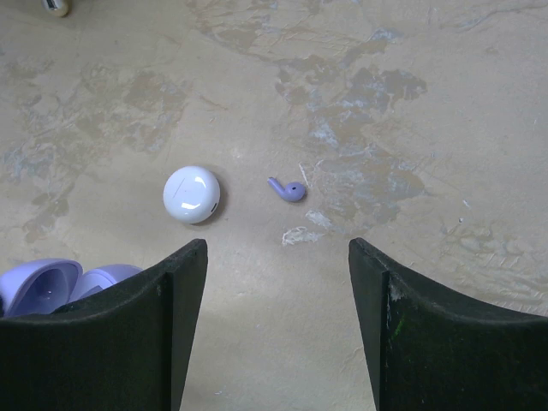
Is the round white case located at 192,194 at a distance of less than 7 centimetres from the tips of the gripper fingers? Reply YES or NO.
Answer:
NO
